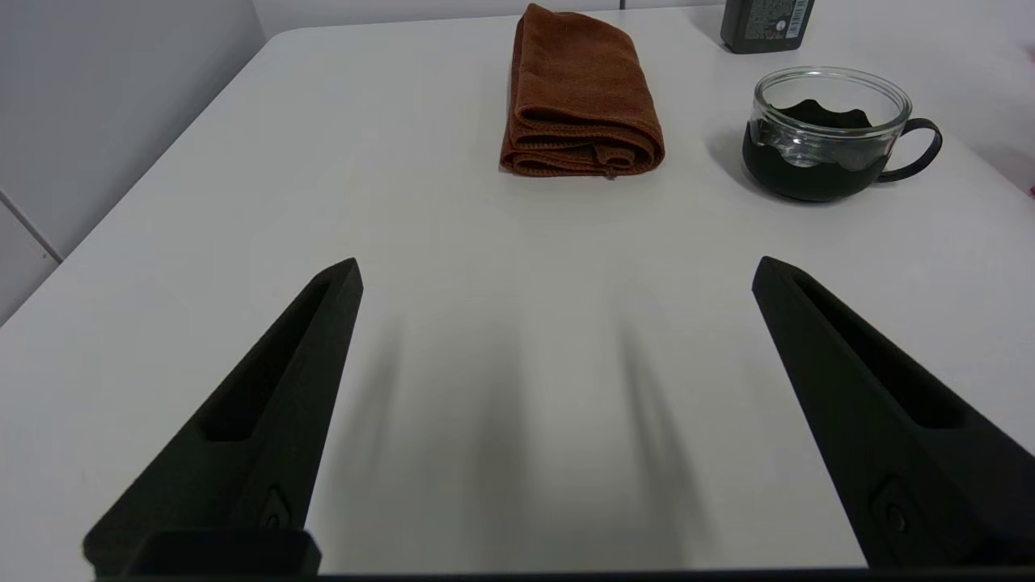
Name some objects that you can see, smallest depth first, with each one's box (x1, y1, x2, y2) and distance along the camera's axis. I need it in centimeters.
- glass cup: [742, 67, 942, 202]; 25.5 cm
- brown folded towel: [501, 4, 664, 177]; 32.4 cm

